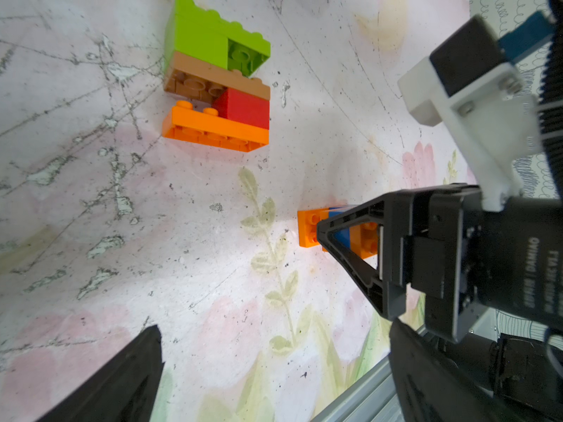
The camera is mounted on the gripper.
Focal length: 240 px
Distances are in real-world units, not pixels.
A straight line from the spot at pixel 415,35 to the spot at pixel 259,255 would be 15 in long.
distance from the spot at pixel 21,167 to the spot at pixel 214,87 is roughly 4 in
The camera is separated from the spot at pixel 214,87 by 6 in.
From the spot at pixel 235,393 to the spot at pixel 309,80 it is 10 in.
